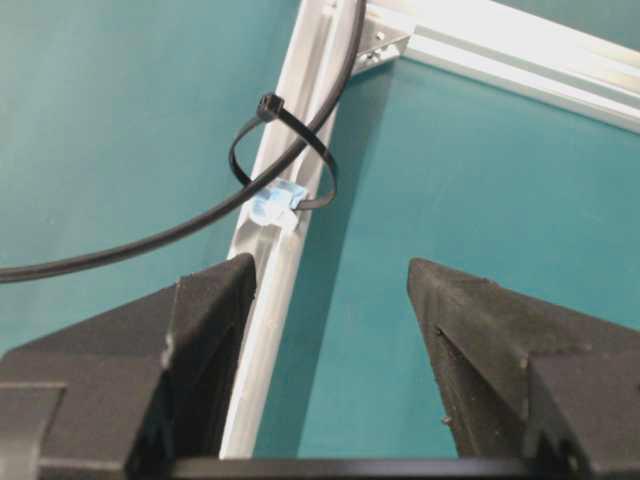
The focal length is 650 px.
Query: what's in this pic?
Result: A gripper's view of a black cable held by a loose zip tie at a clip on a silver metal frame, over a teal surface.
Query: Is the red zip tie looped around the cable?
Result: There's a zip tie around it, but it's black.
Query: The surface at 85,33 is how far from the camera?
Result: 32.3 centimetres
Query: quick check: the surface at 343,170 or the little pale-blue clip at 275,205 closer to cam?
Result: the little pale-blue clip at 275,205
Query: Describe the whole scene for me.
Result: A black cable runs along and then off a silver metal rail, with a loose black zip tie looped around it at a small pale-blue clip. Another rail joins the first near the top via a metal bracket, all over a teal surface. Two dark gripper fingers reach in from the bottom of the view.
